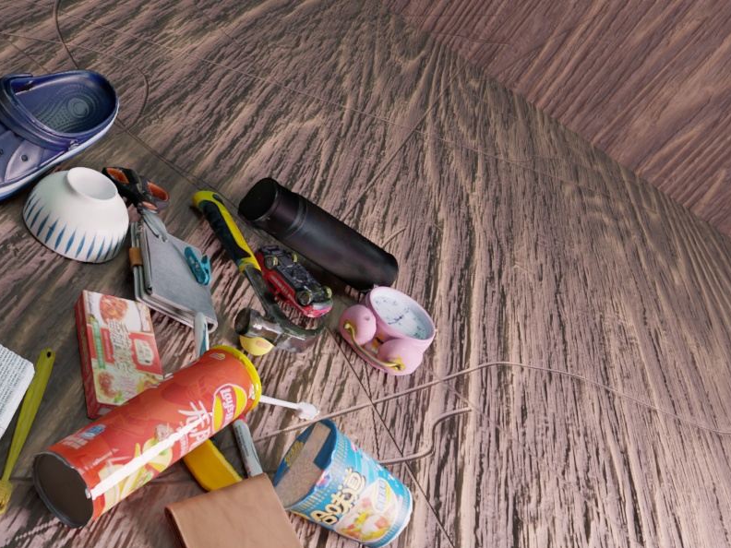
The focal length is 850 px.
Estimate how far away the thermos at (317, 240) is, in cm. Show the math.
Edges: (247, 192), (394, 283)
Real size across the line of sight ≈ 22.9 cm
Size in the image = √((394 - 247)² + (283 - 192)²) = 173 px
Distance from the camera = focal length · real size / size in the image = 850 · 22.9 / 173 = 112.5 cm
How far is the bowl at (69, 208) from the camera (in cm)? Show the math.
Edges: (22, 214), (128, 214)
Real size across the line of sight ≈ 11.8 cm
Size in the image = 128 - 22 = 106 px
Distance from the camera = focal length · real size / size in the image = 850 · 11.8 / 106 = 94.6 cm
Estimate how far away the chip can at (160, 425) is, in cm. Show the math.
Edges: (43, 502), (255, 367)
Real size across the line of sight ≈ 21.7 cm
Size in the image = √((255 - 43)² + (502 - 367)²) = 251 px
Distance from the camera = focal length · real size / size in the image = 850 · 21.7 / 251 = 73.5 cm
